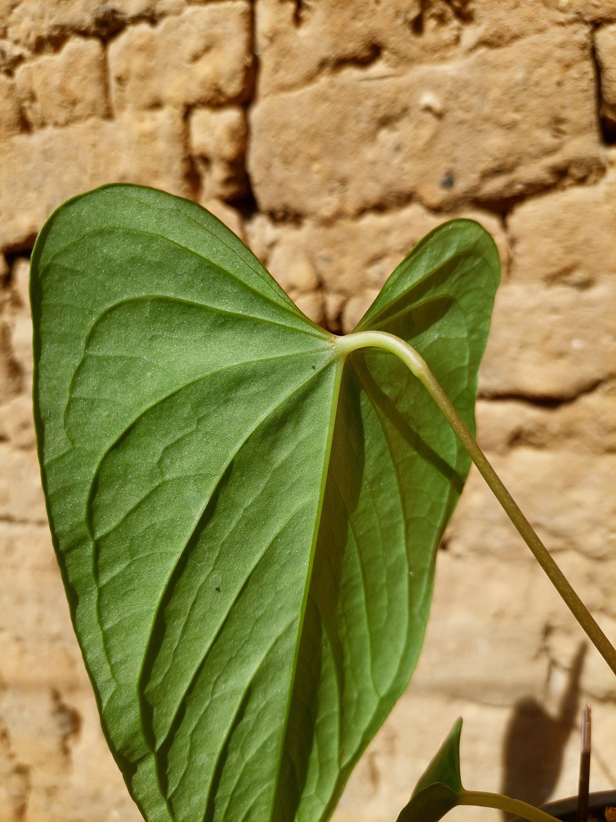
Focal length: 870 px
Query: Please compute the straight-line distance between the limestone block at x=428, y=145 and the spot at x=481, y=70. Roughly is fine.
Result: 2 inches
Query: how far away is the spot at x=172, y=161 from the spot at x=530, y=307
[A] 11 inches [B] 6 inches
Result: A
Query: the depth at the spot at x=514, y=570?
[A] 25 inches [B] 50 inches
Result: A
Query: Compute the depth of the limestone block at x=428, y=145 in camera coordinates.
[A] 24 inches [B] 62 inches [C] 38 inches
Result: A
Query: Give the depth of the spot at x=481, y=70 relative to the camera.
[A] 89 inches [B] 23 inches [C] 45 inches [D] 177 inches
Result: B
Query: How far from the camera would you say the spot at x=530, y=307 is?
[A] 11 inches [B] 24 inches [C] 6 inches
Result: B
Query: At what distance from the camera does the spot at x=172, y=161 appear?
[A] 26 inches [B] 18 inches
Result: A
